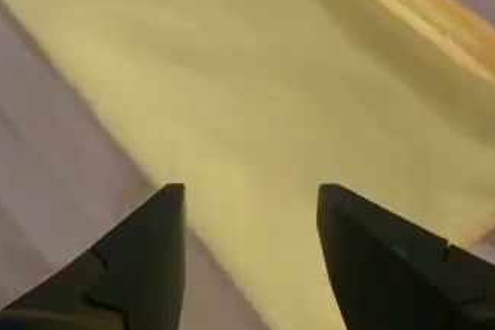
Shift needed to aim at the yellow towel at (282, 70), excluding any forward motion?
The end effector points straight at the yellow towel after shifting 1.7 cm right and 0.1 cm up.

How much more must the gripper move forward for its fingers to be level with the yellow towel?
In the gripper's forward direction, the gap from the tips to the yellow towel measures 10.8 cm.

